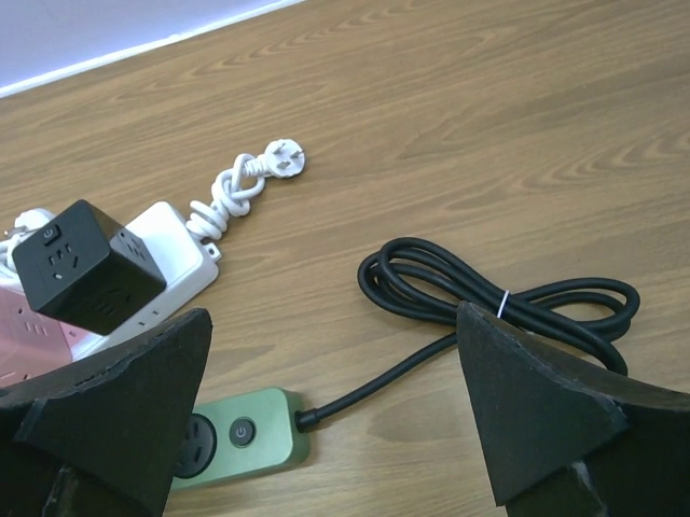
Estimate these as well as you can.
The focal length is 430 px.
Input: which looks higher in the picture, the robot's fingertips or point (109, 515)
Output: The robot's fingertips are higher in the picture.
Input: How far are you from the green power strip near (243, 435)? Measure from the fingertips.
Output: It measures 143 millimetres.
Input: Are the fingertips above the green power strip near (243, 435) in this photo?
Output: Yes.
